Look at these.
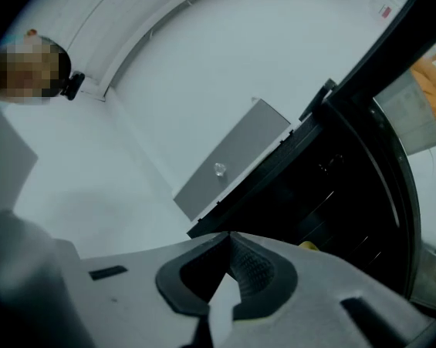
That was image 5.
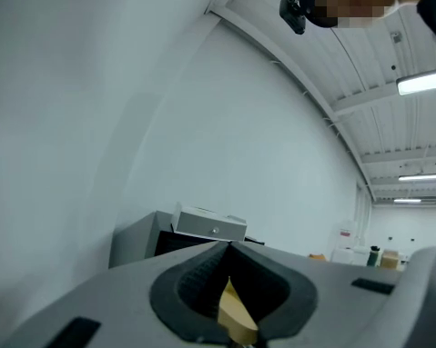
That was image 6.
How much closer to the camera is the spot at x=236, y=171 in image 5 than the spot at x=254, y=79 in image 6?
34.5 inches
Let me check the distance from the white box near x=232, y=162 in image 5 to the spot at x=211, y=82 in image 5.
24.3 inches
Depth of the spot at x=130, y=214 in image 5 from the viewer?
19.1 inches
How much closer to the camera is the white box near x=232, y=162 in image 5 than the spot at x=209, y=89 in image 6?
26.5 inches
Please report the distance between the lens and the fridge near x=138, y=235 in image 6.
24.6 inches
